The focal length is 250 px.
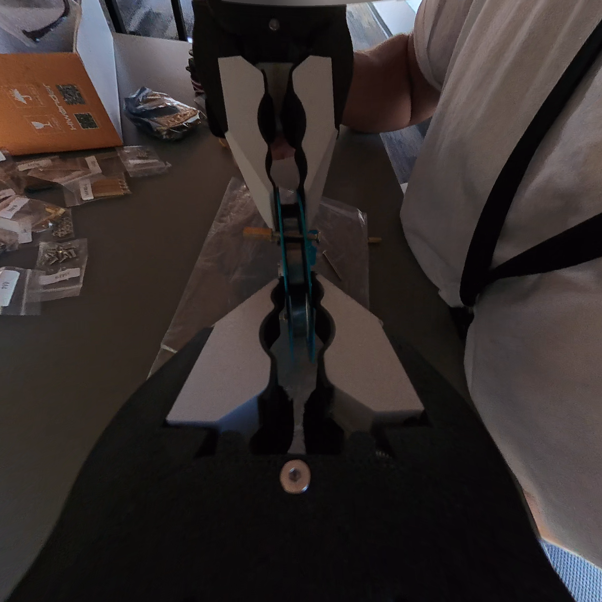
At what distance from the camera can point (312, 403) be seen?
0.654ft

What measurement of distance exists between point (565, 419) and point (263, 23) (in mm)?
291

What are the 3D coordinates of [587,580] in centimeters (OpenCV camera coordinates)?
(20.1, 19.6, 17.7)

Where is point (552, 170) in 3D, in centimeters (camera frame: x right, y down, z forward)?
(14.1, -7.3, 14.2)

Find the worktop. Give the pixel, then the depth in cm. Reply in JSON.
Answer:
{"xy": [130, 293], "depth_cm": 22.6}

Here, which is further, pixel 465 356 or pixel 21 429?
pixel 465 356

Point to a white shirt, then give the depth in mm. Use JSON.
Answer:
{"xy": [555, 172], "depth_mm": 141}

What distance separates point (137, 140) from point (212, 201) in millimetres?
145

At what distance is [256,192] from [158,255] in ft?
0.482

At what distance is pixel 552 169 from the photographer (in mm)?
142

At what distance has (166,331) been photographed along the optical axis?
0.699ft

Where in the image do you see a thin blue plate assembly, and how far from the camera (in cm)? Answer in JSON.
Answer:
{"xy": [294, 293], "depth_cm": 13.6}

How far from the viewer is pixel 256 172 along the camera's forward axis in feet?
0.488

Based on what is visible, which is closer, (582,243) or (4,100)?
(582,243)

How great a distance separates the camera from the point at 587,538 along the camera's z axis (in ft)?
0.496

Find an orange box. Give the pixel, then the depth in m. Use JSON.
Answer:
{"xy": [49, 104], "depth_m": 0.256}

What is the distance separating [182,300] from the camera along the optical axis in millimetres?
228

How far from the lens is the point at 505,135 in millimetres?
169

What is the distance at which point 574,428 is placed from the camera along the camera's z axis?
0.489 ft

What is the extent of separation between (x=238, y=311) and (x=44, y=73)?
0.337 meters

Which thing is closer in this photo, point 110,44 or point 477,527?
point 477,527
